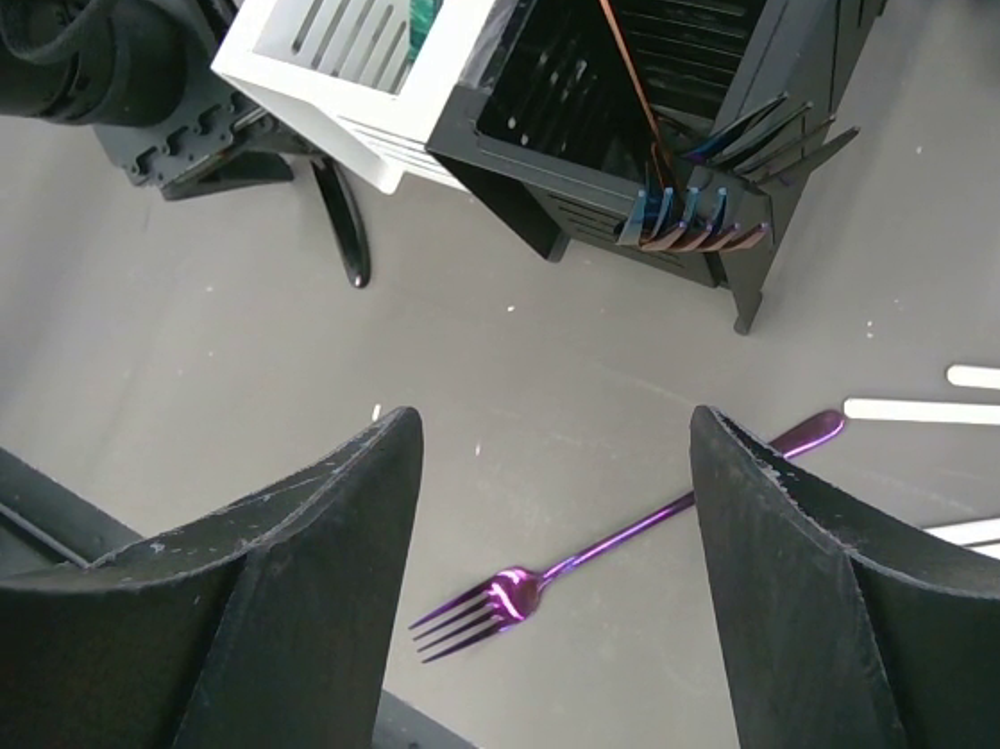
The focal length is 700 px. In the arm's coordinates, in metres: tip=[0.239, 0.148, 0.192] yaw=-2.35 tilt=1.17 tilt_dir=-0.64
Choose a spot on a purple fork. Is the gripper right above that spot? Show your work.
Purple fork: at (507, 597)
Spot straight below the gripper: (675, 474)
Error right in the image ≈ -0.079 m
Error up in the image ≈ -0.055 m
Image right, in the arm's axes = (cos(yaw), sin(yaw)) = (cos(-2.35), sin(-2.35)) = (-0.703, -0.711)
Image up, in the arm's axes = (-sin(yaw), cos(yaw)) = (0.711, -0.703)
Move = error right · image right + error up · image up = -0.079 · (-0.703, -0.711) + (-0.055) · (0.711, -0.703) = (0.016, 0.095) m
New position = tip + move = (0.239, 0.148) + (0.016, 0.095) = (0.255, 0.243) m
Distance to move = √(0.016² + 0.095²) = 0.096 m
Lined up (within 0.02 m)? 0.096 ≥ 0.02, so no
